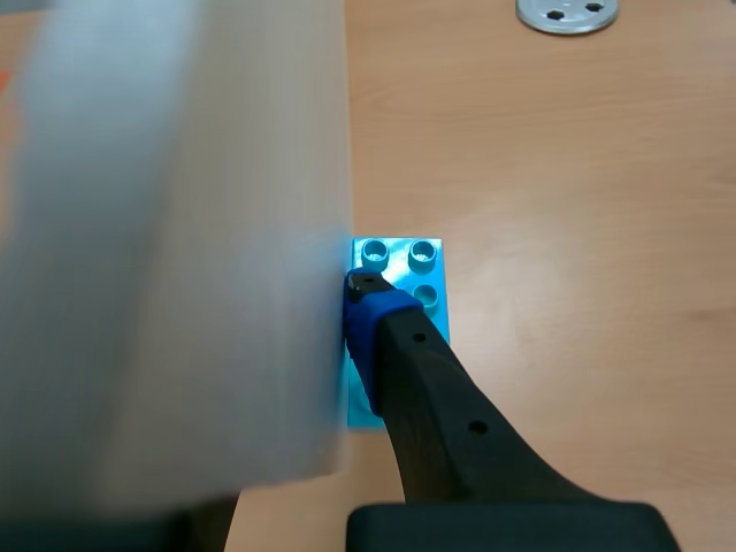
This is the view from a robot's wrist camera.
What distance is the spot at <393, 169> from the camera at?
=> 298 mm.
What distance is the spot at <583, 161> from the camera at?
=> 293 mm.
What distance is the spot at <603, 202> from the camera at?
=> 276 mm.
What distance is the spot at <626, 445> from the camera at?
=> 206 mm.
